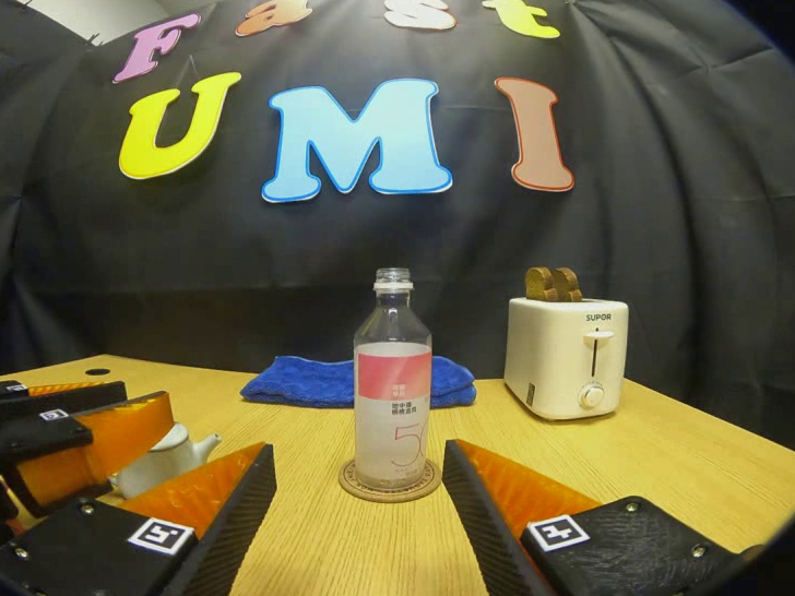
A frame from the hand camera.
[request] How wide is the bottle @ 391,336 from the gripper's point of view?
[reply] 5.6 centimeters
